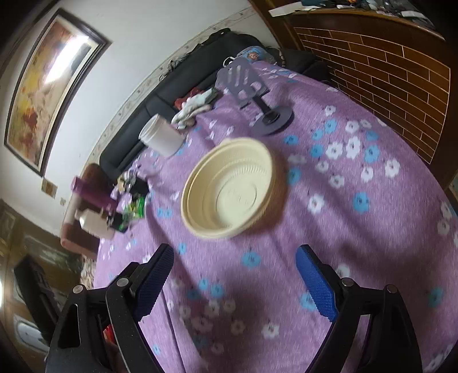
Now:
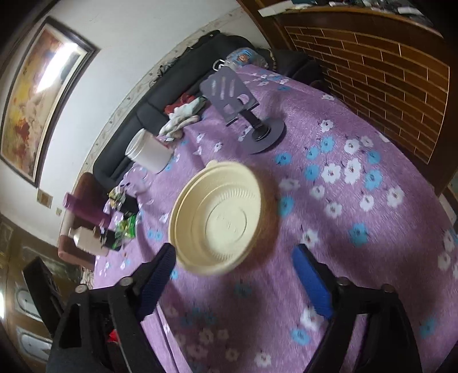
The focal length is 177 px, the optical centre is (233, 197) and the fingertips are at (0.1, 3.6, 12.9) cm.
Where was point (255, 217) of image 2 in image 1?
[265, 188]
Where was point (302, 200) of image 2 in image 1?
[308, 171]
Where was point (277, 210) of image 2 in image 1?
[286, 180]
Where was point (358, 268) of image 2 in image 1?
[362, 231]
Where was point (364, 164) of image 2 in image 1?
[363, 141]
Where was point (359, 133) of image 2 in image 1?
[359, 117]
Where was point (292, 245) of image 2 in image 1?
[300, 209]
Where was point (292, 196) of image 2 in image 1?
[299, 169]
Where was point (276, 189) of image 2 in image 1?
[284, 163]
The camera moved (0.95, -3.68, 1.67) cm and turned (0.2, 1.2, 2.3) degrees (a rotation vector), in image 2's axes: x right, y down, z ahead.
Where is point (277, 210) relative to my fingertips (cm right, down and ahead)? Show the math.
Match in image 1: (286, 180)
Lens distortion: small
With the camera's turn undone = (286, 180) rotated by (-0.2, -1.2, -2.3) degrees = (281, 179)
Disparity in y = 179 - 210 = -31 px
Pixels from centre = 179 - 197 = -18 px
Depth = (focal length * move down - pixels from centre * move ahead) / disparity = (177 * (-3.68) - (-18) * 1.67) / (-31) = (-651.36 - (-30.06)) / (-31) = -621.3 / (-31) = 20.0 cm
Right of the camera = (x - centre x) * depth / focal length = (277 - 233) * 20.0 / 177 = 5.0 cm
Down from the camera = (y - centre y) * depth / focal length = (210 - 197) * 20.0 / 177 = 1.5 cm
Offset = (right, down, depth) - fingertips = (5.0, 1.5, 20.0) - (0.1, 3.6, 12.9) = (4.9, -2.1, 7.1) cm
Between the fingers? no
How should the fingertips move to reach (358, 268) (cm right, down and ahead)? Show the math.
Match in image 1: (362, 231)
Lens distortion: too large to triangulate
Estimated depth ≈ 12.5 cm
Right of the camera ≈ 11.7 cm
Down from the camera ≈ 6.6 cm
Offset = (right, down, depth) - fingertips = (11.7, 6.6, 12.5) - (0.1, 3.6, 12.9) = (11.6, 3.0, -0.4) cm
Between the fingers? no
